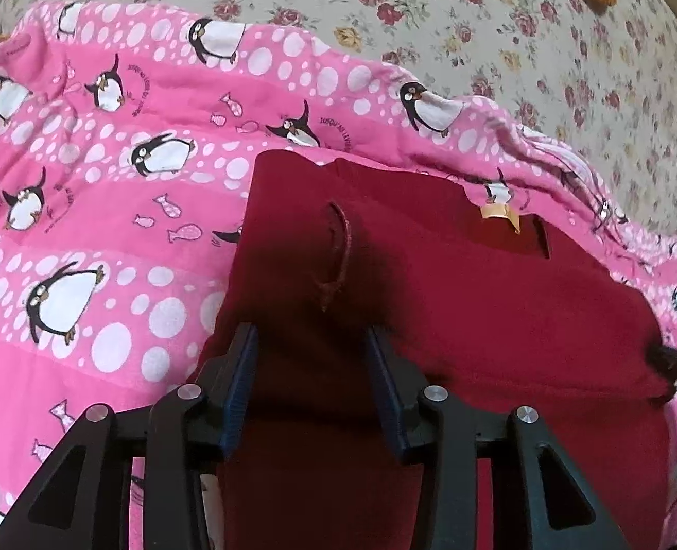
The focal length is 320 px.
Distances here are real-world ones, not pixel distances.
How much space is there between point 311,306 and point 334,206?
2.33 inches

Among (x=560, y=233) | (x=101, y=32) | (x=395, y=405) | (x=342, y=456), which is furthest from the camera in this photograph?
(x=560, y=233)

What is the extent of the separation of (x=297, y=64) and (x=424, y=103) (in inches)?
4.21

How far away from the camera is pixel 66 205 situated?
0.520 feet

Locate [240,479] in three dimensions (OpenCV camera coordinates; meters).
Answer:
(-0.033, 0.074, 0.092)

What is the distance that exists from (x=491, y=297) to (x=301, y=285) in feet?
0.353

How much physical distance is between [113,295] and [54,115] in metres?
0.202

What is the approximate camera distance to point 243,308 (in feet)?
0.397

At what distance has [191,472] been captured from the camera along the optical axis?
0.174 feet

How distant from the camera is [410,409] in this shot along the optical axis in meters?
0.077

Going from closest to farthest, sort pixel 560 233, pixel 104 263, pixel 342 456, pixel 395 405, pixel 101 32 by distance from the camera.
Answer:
pixel 395 405 < pixel 342 456 < pixel 104 263 < pixel 101 32 < pixel 560 233

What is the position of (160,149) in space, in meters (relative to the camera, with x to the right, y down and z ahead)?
(-0.141, -0.100, 0.210)

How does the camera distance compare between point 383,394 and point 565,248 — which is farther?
point 565,248

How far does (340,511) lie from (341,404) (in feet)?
0.140

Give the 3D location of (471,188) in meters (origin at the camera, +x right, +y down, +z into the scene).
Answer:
(0.124, -0.078, 0.267)

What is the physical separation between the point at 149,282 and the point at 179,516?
12.5 centimetres

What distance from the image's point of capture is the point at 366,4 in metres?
0.212

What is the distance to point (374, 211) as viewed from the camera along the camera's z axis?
0.173m

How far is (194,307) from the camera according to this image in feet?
0.459

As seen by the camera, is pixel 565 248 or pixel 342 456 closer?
pixel 342 456

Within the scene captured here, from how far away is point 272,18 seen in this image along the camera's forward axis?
213mm

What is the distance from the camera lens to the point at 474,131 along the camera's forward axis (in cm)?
23.4

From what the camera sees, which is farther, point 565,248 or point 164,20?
point 565,248
